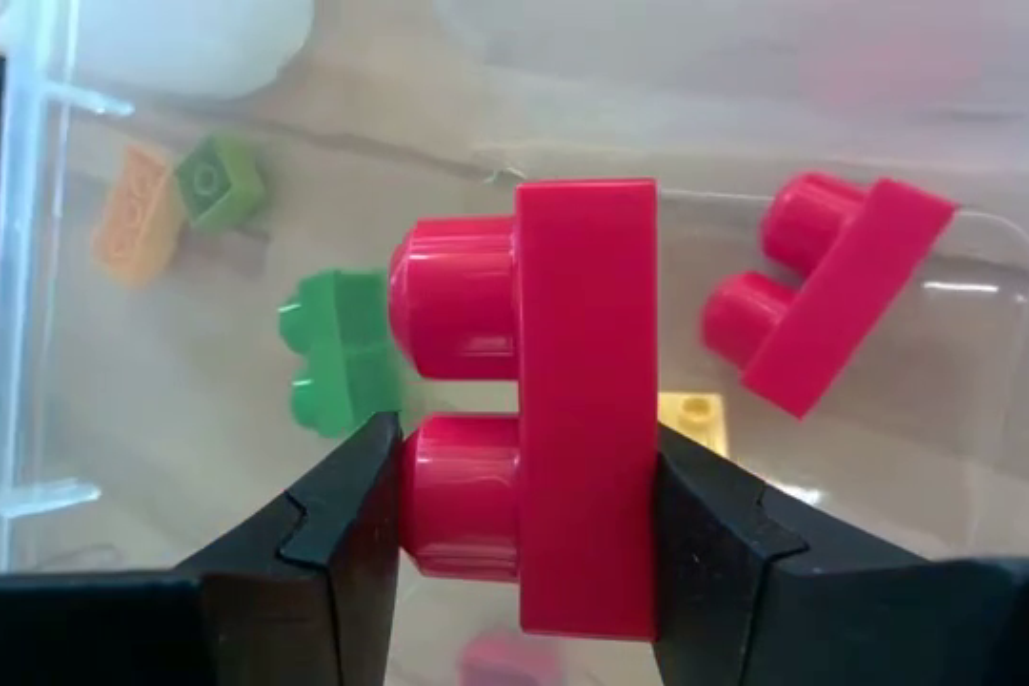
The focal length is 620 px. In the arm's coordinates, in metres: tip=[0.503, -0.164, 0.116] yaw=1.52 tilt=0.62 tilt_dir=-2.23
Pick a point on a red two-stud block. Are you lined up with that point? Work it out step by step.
Red two-stud block: pixel (540, 403)
Going straight down, the gripper lands at: (520, 448)
Offset right in the image: about 0.011 m
Offset up in the image: about 0.011 m
Image right, in the arm's axes = (cos(yaw), sin(yaw)) = (cos(1.52), sin(1.52)) = (0.051, 0.999)
Image up, in the arm's axes = (-sin(yaw), cos(yaw)) = (-0.999, 0.051)
Move = offset right * image right + offset up * image up = 0.011 * (0.051, 0.999) + 0.011 * (-0.999, 0.051) = (-0.010, 0.012) m
Target = tip + move = (0.503, -0.164) + (-0.010, 0.012) = (0.493, -0.152) m
Length of the move = sqrt((-0.010)^2 + 0.012^2) = 0.016 m
Lined up (within 0.02 m)? 0.016 < 0.02, so yes
